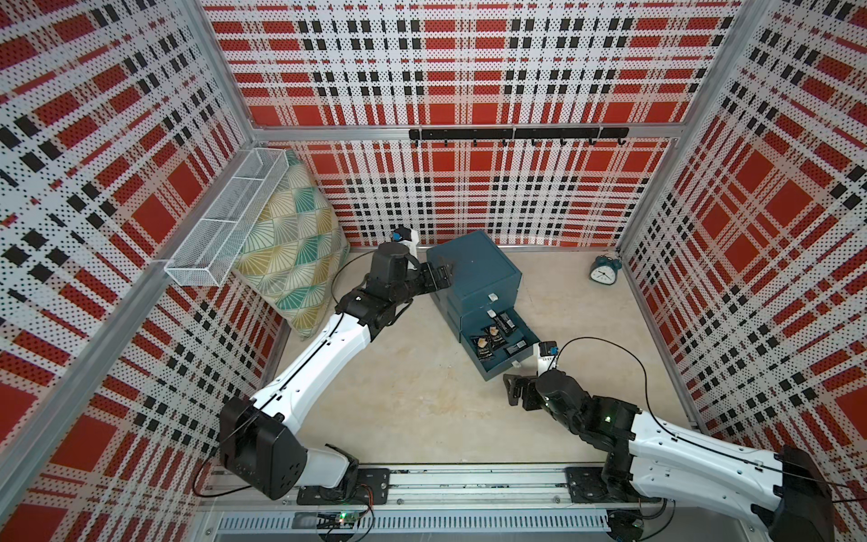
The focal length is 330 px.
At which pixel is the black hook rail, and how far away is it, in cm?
(563, 134), 90.3 cm
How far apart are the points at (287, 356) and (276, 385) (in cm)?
58.3
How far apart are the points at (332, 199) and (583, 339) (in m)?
0.903
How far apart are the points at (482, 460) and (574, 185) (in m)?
0.867
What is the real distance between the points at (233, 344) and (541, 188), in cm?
102.0
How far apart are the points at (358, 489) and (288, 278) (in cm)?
54.9
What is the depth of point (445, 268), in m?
0.685
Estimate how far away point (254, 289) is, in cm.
84.7
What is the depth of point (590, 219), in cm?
119.9
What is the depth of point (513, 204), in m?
1.169
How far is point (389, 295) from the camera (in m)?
0.583
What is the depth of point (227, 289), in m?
0.839
